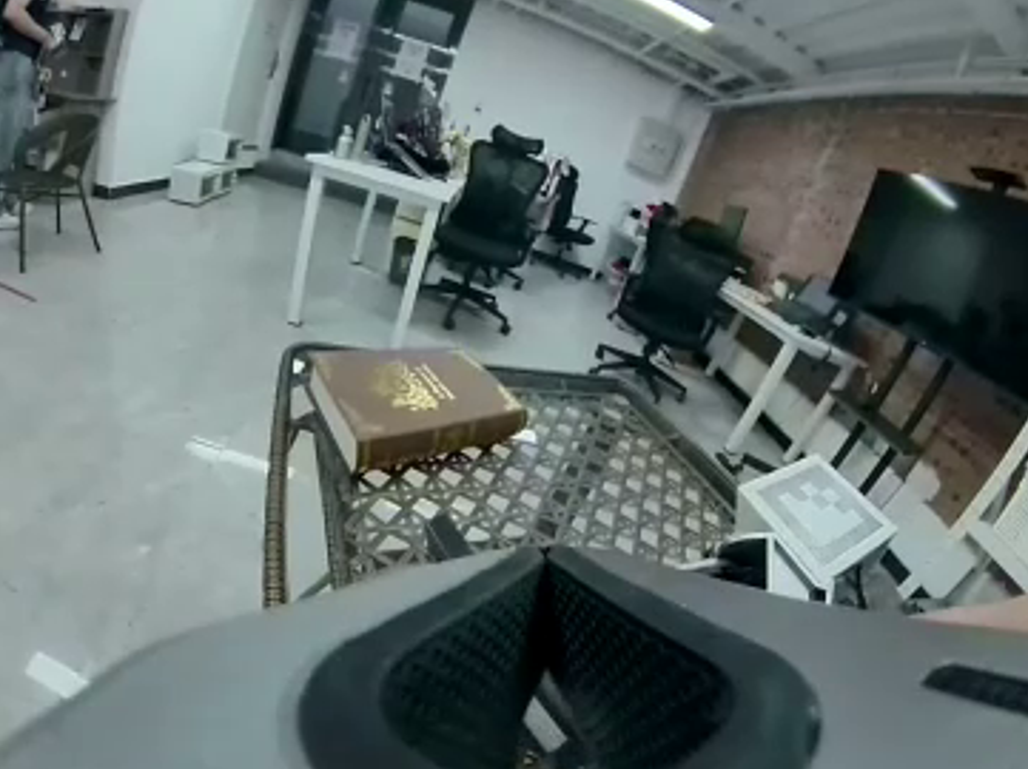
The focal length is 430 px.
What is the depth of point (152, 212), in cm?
230.4
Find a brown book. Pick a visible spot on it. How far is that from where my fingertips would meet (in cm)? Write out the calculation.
Where the fingertips would meet: pixel (568, 537), depth ≈ 11.0 cm
Brown book: pixel (397, 411), depth ≈ 42.0 cm
Ahead = object depth − fingertip depth = 42.0 − 11.0 = 31.0 cm
Right of the fingertips ≈ -15.2 cm
Down from the fingertips ≈ 1.9 cm
Straight-line distance = √(ahead² + right² + down²) = √(31.0² + (-15.2)² + 1.9²) = 34.6 cm
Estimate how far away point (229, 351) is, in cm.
145.0
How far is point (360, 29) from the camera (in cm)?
414.6
